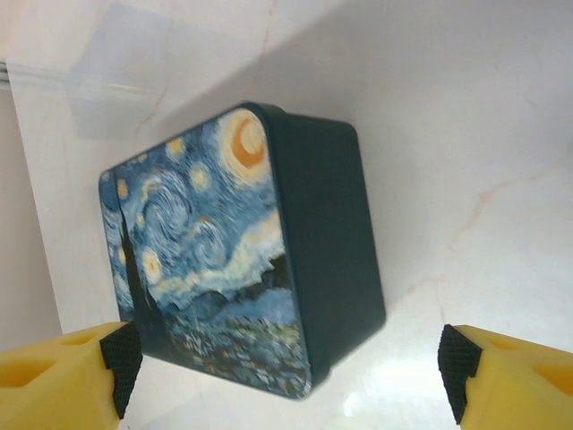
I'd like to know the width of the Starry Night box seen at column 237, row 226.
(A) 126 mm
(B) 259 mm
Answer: (A)
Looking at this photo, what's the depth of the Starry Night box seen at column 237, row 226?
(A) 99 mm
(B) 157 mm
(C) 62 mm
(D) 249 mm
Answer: (B)
